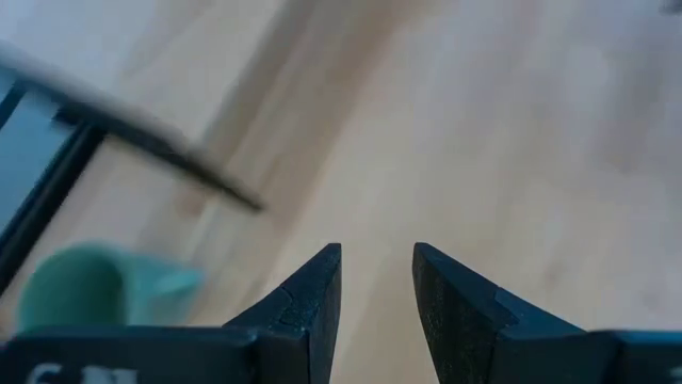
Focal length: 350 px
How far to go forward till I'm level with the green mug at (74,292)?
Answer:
147 mm.
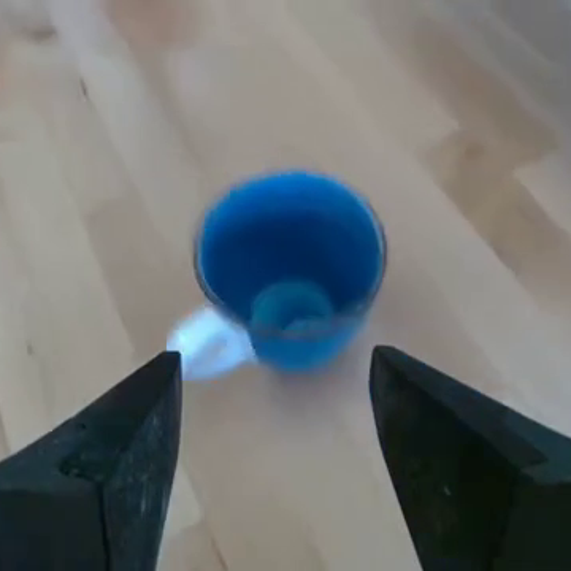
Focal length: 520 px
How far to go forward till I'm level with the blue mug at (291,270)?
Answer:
195 mm.
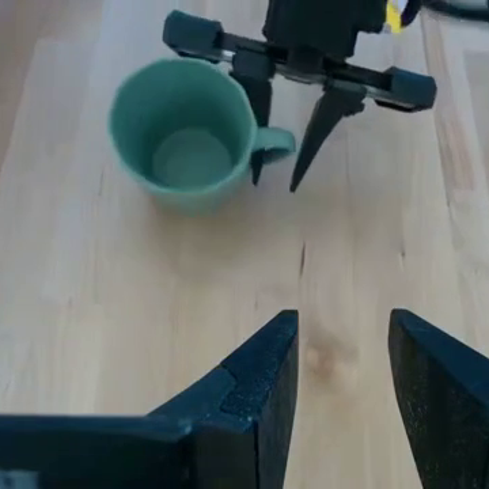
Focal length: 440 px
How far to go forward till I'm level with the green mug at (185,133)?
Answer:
278 mm.
